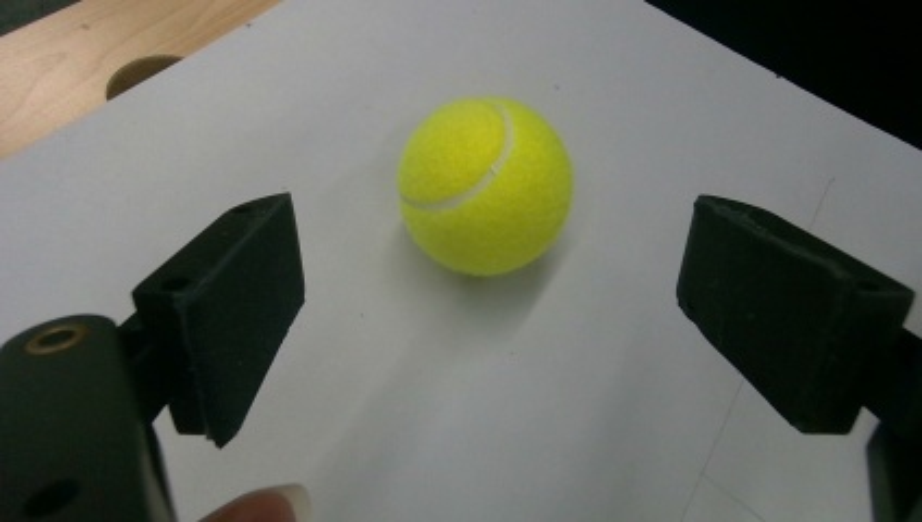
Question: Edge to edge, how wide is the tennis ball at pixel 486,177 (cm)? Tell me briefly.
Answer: The tennis ball at pixel 486,177 is roughly 6.0cm across.

